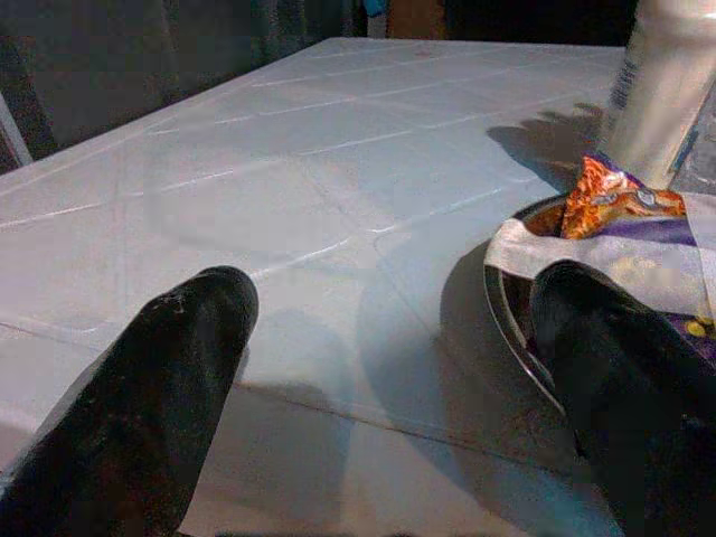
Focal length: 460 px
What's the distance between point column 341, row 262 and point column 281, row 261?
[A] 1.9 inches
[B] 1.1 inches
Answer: [B] 1.1 inches
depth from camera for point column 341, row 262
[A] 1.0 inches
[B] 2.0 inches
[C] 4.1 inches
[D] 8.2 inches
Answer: [D] 8.2 inches
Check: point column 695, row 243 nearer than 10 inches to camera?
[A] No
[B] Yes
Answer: [B] Yes
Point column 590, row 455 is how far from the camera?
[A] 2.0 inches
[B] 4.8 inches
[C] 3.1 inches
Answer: [C] 3.1 inches
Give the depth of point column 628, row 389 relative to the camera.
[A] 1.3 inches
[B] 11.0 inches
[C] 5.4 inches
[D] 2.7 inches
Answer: [D] 2.7 inches
